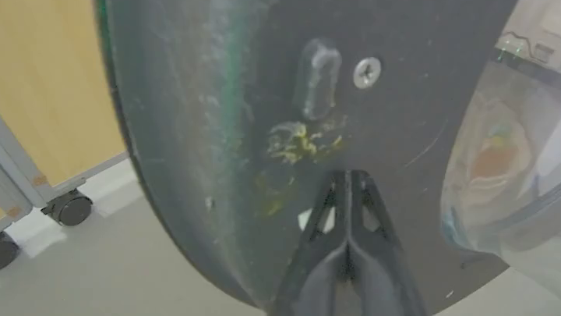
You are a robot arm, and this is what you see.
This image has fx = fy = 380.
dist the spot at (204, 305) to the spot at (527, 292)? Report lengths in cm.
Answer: Approx. 52.5 cm
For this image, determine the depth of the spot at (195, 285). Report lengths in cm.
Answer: Approx. 65.6 cm
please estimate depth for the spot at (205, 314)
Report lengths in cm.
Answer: Approx. 62.5 cm
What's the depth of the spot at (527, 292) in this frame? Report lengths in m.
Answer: Approx. 0.554 m
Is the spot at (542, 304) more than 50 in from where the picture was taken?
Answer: No
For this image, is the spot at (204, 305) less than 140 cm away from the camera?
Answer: Yes
